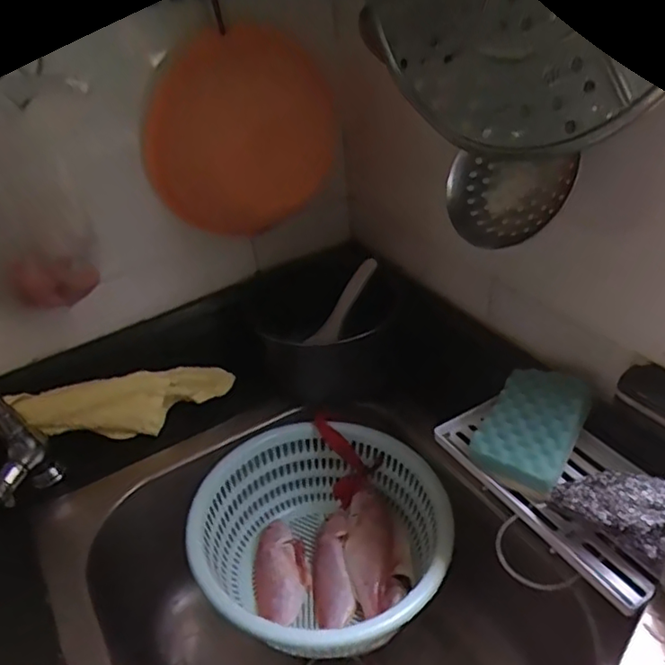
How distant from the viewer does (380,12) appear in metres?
0.471

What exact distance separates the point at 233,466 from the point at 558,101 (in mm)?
474

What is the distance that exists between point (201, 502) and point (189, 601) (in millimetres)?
177

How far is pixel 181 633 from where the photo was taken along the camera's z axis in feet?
2.236

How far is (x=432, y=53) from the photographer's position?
1.461 ft

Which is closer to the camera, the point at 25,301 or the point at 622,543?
the point at 622,543

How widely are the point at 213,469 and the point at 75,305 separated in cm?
21.7

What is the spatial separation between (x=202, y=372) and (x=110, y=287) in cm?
15.5

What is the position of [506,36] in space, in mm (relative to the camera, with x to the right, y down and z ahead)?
(110, -188, 383)

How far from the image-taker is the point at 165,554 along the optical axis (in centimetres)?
69.8

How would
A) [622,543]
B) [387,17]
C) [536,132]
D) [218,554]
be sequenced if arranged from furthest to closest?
[218,554] > [387,17] > [622,543] > [536,132]

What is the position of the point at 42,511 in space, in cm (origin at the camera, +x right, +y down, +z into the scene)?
(-29.4, 18.2, 61.2)

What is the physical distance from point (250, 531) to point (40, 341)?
0.308 meters

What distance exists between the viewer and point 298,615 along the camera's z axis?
0.597 m

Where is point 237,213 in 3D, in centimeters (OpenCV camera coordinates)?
(-12.2, -15.3, 77.3)

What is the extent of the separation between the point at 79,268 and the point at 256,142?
0.936 feet

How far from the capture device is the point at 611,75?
333 mm

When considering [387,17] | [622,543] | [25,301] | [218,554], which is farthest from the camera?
[218,554]

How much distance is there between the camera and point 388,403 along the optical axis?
687 mm

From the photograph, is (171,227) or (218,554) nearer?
(218,554)

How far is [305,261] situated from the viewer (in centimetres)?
73.3

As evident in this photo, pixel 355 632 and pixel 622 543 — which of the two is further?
pixel 355 632

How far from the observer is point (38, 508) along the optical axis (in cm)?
61.1
